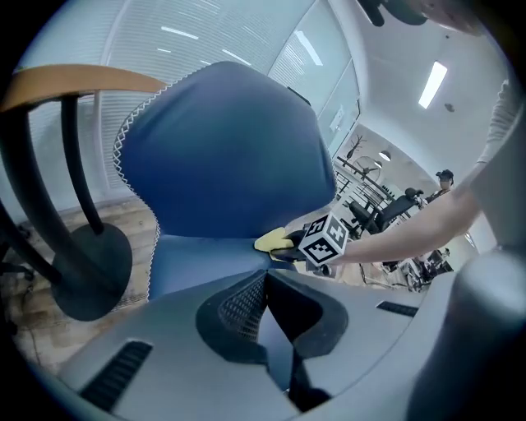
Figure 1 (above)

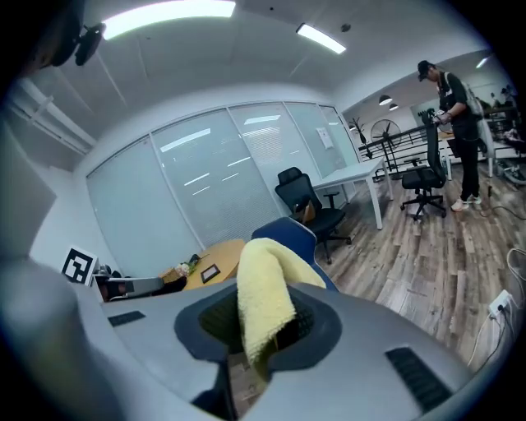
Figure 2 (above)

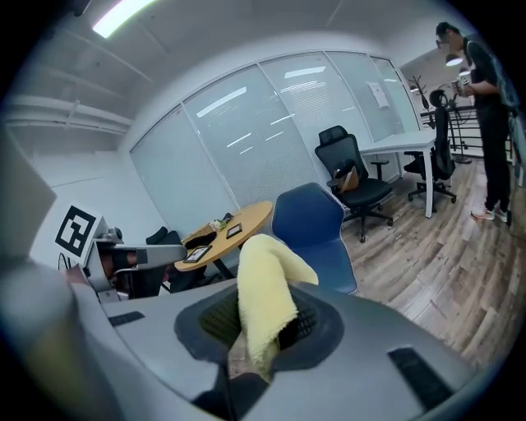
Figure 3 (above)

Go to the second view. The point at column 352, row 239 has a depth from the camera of 134 cm.
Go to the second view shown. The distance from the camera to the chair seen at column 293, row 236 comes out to 76 cm.
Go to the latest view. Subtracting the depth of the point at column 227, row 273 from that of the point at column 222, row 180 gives 23 cm.
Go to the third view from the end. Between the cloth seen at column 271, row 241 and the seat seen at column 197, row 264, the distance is 20 cm.
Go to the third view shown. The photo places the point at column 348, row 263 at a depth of 52 cm.
